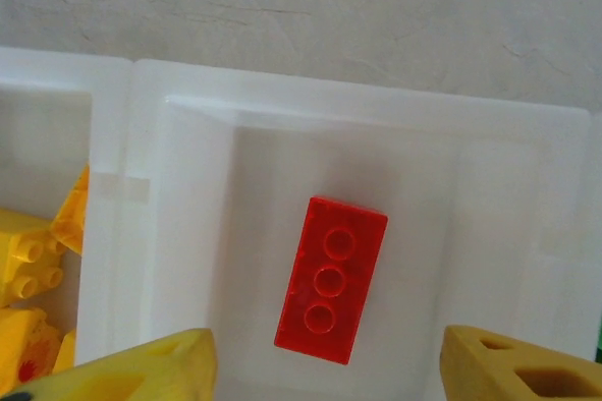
<question>For the yellow lego at pixel (31,252) to end up at the red lego brick at pixel (342,233), does it shift right or left?</question>
<answer>right</answer>
<question>Will moving the gripper forward by 9.8 centimeters undershoot the yellow lego at pixel (31,252) at the fingertips? Yes or no?</question>
<answer>No</answer>
